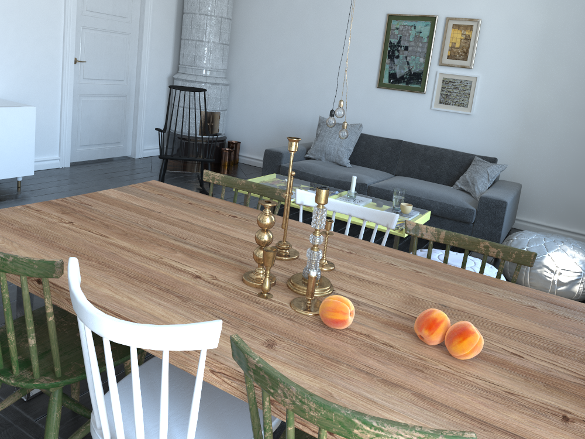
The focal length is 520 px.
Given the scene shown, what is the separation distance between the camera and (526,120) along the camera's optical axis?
197 inches

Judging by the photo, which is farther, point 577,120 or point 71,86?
point 71,86

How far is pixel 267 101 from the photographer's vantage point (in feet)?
21.2

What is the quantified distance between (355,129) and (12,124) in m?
3.23

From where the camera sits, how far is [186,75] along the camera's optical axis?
6.20 meters

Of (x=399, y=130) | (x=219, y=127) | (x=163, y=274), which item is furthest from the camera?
(x=219, y=127)

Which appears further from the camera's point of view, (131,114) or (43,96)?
(131,114)

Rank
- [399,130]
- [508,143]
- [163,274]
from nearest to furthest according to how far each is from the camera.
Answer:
1. [163,274]
2. [508,143]
3. [399,130]

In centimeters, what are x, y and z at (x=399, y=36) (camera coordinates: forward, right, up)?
(544, 117, 199)

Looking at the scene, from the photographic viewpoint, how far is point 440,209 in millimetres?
4417

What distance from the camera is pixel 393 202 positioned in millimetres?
3818

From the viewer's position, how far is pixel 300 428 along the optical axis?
41.9 inches

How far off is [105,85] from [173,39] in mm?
1158

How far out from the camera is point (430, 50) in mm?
5289

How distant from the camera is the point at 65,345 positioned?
1.62 m

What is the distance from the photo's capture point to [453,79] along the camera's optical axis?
17.2 ft

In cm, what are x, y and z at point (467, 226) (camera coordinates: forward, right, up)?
(437, 148, -5)

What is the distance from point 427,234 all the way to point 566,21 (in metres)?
3.88

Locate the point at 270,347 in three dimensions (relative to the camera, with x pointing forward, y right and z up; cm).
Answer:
(122, -5, -29)

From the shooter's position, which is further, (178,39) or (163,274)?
(178,39)

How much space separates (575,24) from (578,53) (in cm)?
27

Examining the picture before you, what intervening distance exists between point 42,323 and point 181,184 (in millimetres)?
3748

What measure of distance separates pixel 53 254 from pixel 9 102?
819cm
